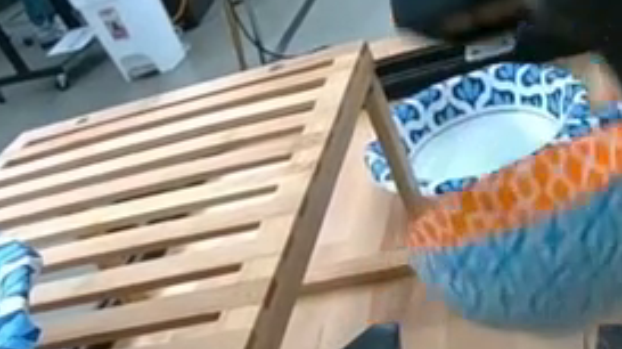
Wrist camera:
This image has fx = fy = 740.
**Question:** How far is the point at column 110, row 46 from me, looking through this camera?
**Answer:** About 3.88 metres

**Question:** How far is the small orange bowl @ column 552, row 236 from me, looking through this camera?
**Answer:** About 0.24 metres

**Question:** How far is the point at column 185, row 12 from me, looking through this camera?
**Answer:** About 4.27 metres

**Question:** How far is the point at column 101, row 19 from me, looking through this camera?
**Answer:** About 3.80 metres

**Question:** How far is the point at column 96, row 220 from me, looking through this camera?
**Answer:** About 0.38 metres

